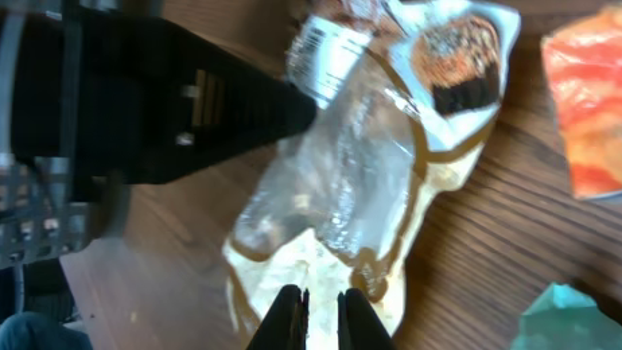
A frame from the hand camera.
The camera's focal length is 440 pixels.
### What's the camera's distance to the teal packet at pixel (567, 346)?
12.7 cm from the camera.

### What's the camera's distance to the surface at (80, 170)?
15.5 cm from the camera.

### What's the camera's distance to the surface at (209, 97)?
18.4 cm from the camera.

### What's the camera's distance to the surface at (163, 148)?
17.7 cm from the camera.

